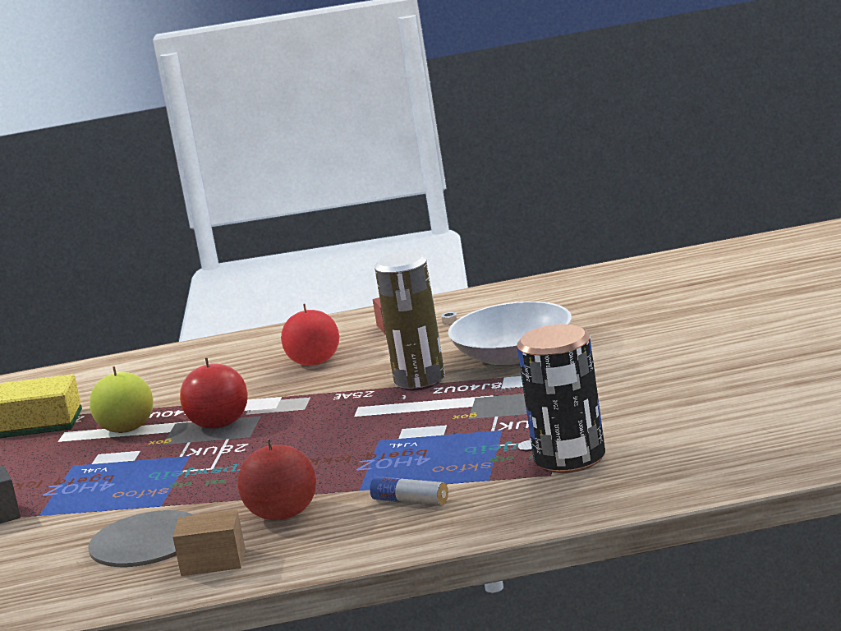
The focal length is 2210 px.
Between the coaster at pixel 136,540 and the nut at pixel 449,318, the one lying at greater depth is the nut.
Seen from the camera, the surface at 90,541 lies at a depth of 2.01 metres.
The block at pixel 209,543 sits 1.91 metres from the camera.
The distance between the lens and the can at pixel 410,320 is 2.21 metres.
